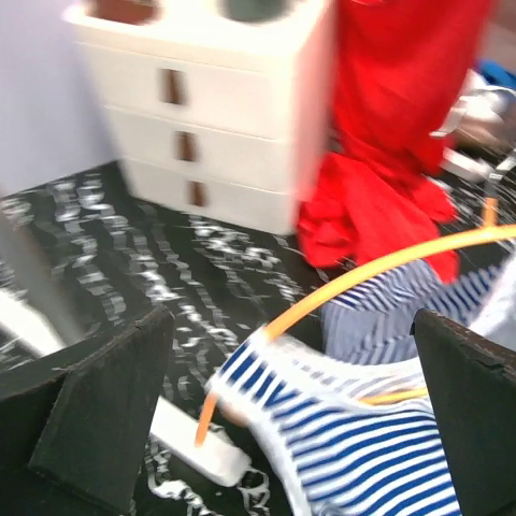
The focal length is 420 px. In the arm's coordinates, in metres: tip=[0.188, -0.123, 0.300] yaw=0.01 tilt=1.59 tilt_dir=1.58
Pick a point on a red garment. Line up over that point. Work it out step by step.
Red garment: pixel (407, 51)
Where the gripper would land: (296, 458)
Gap right in the picture ≈ 0.116 m
Gap up in the picture ≈ 0.387 m
Picture right, in the arm's axes = (cos(yaw), sin(yaw)) = (cos(0.01), sin(0.01)) = (1.000, 0.010)
Picture up, in the arm's axes = (-sin(yaw), cos(yaw)) = (-0.010, 1.000)
Move = gap right · picture right + gap up · picture up = 0.116 · (1.000, 0.010) + 0.387 · (-0.010, 1.000) = (0.112, 0.388) m
Goal = tip + move = (0.188, -0.123) + (0.112, 0.388) = (0.300, 0.265) m
Distance to move = √(0.112² + 0.388²) = 0.404 m
Lined up before moving (within 0.02 m)? 0.404 ≥ 0.02, so no
